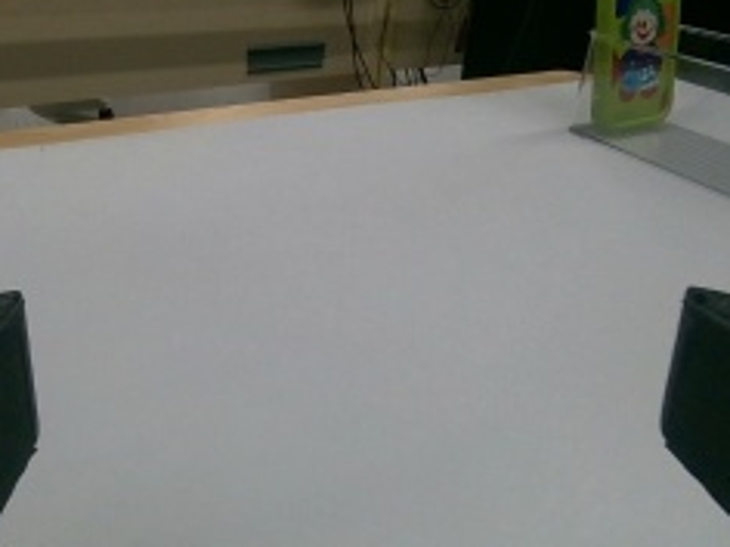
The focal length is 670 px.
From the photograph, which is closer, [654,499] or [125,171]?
[654,499]

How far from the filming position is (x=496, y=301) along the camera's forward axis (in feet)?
1.01

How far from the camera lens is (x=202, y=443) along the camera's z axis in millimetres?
210

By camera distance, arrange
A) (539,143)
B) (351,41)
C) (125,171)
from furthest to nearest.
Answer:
(351,41) → (539,143) → (125,171)

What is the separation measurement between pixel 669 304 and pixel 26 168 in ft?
1.15

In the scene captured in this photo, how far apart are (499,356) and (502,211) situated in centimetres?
14.2

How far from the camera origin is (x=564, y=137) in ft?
1.71

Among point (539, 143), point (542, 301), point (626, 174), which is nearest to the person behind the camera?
point (542, 301)

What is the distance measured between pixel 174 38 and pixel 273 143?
1.15 meters

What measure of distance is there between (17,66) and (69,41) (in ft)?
0.39

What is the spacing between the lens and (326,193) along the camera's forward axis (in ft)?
1.28

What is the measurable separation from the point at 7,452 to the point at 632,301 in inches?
11.56

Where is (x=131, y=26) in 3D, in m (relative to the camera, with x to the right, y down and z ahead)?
(-0.502, -0.533, 1.383)

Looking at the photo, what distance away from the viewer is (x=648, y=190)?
0.44 metres

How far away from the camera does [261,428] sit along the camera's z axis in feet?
0.72

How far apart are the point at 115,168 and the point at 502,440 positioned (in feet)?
0.92

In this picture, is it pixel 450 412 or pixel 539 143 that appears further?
pixel 539 143

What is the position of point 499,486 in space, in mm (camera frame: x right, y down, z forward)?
(40, 65, 211)

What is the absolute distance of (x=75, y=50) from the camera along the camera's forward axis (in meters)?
1.34

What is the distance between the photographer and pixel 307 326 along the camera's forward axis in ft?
0.89

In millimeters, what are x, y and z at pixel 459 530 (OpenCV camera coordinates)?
(26, 73, 195)

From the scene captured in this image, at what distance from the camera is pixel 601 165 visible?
0.48 metres

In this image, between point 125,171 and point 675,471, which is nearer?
point 675,471
